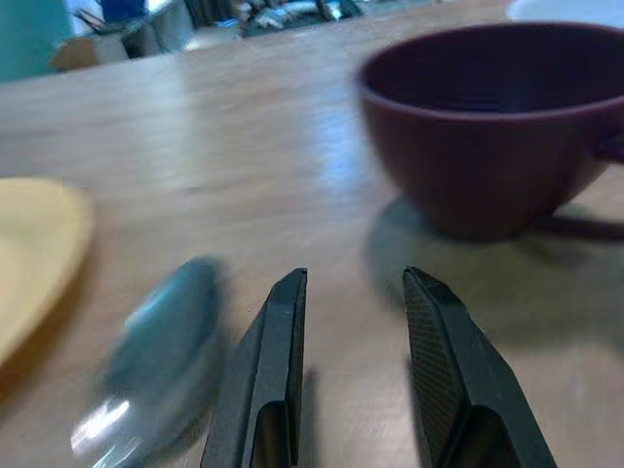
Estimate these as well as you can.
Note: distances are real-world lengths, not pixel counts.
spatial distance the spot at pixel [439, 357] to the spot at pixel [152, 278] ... 11.6 cm
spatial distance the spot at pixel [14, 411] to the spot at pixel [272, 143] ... 16.5 cm
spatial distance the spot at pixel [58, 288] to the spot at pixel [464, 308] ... 13.3 cm
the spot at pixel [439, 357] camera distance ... 7.6 cm
